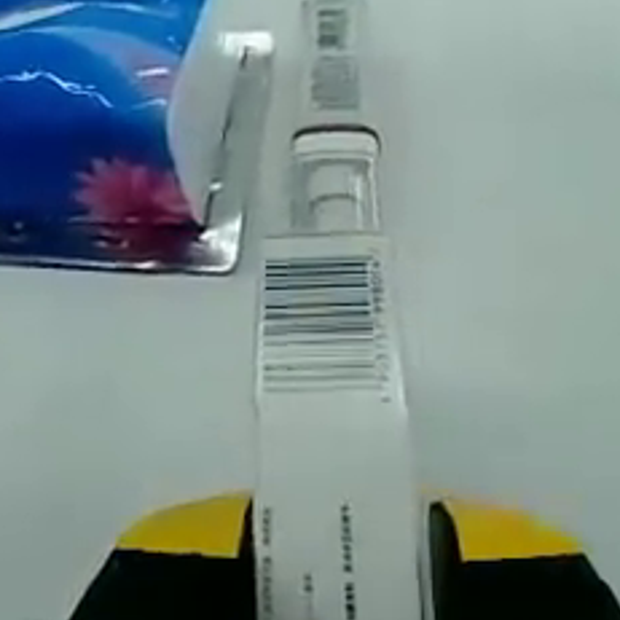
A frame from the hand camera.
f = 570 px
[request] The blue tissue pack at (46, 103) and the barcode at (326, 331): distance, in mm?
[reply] 112 mm
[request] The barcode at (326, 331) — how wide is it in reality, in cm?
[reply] 2 cm
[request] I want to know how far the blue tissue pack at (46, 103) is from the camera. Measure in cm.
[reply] 15 cm
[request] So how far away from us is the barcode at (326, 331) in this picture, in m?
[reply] 0.10 m
